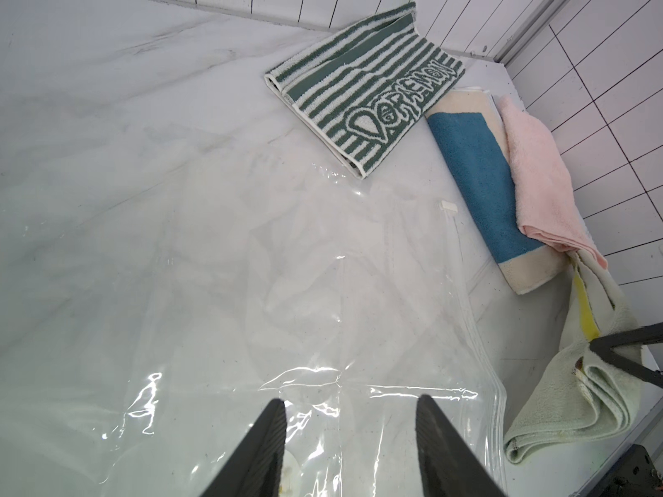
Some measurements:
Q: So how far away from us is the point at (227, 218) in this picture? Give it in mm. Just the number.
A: 294
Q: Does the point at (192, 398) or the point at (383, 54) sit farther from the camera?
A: point at (383, 54)
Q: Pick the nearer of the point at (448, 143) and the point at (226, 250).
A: point at (226, 250)
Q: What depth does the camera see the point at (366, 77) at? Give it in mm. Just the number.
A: 414
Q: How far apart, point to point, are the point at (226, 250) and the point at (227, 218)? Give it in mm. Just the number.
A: 33
